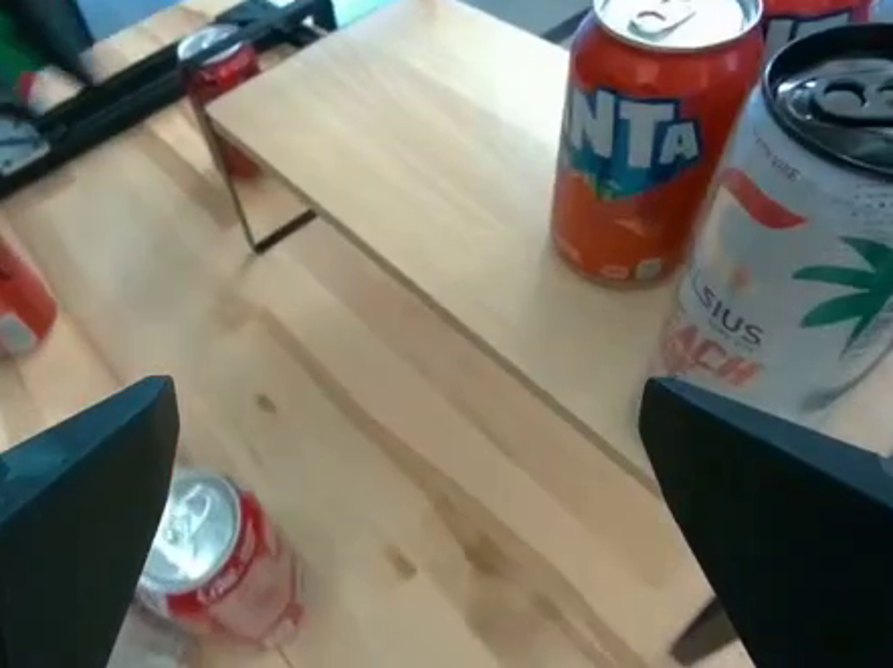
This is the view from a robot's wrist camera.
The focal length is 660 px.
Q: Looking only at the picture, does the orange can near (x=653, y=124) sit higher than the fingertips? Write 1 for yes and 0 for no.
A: 1
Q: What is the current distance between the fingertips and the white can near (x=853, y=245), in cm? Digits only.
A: 10.2
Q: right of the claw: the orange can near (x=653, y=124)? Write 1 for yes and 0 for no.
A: 1
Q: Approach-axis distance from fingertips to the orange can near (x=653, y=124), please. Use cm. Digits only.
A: 14.4
